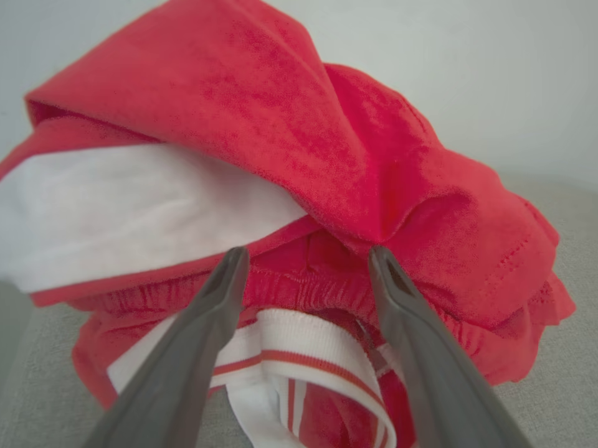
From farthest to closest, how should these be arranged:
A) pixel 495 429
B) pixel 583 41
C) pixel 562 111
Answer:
1. pixel 562 111
2. pixel 583 41
3. pixel 495 429

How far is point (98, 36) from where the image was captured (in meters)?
0.359

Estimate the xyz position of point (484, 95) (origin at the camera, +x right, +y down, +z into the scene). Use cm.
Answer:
(25.8, -18.0, 41.3)

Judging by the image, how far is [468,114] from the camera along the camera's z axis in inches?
17.07

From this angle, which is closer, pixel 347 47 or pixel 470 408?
pixel 470 408

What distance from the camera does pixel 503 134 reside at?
1.502 ft

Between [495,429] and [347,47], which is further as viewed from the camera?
[347,47]

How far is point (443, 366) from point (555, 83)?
0.517 m

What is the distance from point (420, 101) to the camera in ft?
1.375

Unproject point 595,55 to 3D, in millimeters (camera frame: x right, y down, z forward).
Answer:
(388, -223, 367)

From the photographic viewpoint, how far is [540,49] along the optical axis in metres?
0.367

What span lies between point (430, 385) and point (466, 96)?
0.460 m

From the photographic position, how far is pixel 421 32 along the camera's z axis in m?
0.359

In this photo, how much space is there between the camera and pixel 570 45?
1.181ft

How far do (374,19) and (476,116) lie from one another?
0.684 feet

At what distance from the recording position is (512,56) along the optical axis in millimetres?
375

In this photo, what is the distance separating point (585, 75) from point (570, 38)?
6.8 cm

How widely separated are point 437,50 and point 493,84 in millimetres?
100

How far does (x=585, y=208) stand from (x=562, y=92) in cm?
20.8

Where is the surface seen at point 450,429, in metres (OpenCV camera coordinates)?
(0.028, 0.039, 0.052)

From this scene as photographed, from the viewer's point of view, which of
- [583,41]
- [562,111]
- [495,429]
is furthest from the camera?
[562,111]

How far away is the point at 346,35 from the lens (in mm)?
361
